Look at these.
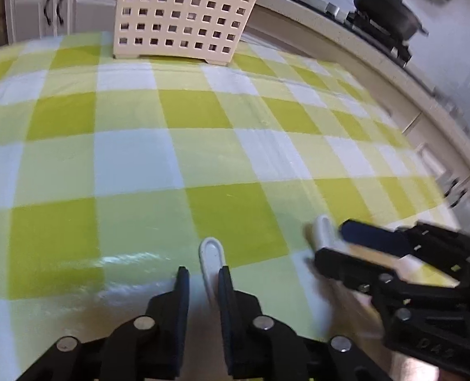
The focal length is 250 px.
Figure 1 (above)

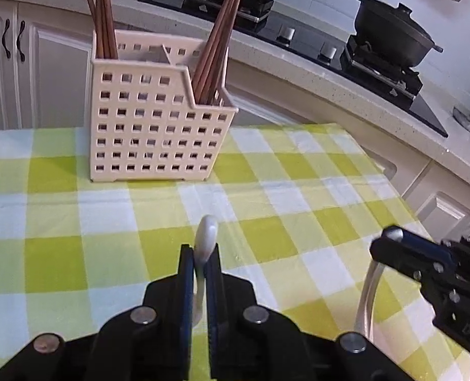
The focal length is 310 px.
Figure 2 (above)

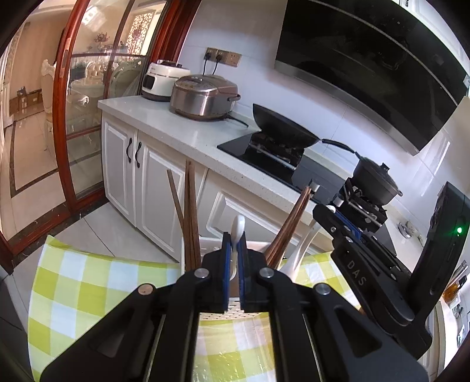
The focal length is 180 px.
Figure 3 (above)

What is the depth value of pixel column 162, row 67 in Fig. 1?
I'd say 24.4 cm.

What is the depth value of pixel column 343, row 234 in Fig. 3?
It's 12.2 cm away.

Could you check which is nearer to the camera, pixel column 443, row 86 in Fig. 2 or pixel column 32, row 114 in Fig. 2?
Pixel column 32, row 114 in Fig. 2 is closer.

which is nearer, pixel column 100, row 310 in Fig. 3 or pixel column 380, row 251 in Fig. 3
Pixel column 380, row 251 in Fig. 3 is closer to the camera.

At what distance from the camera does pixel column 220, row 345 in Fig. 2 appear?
Around 7.5 cm.

